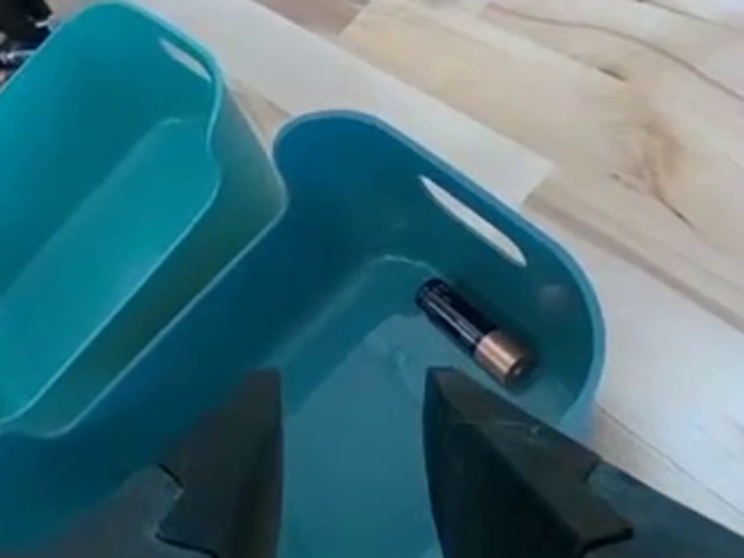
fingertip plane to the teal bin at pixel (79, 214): 311 mm
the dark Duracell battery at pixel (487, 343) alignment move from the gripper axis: 65 mm to the right, 58 mm down
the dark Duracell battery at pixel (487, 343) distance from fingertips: 166 mm
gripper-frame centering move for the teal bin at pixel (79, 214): 120 mm to the left, 59 mm down
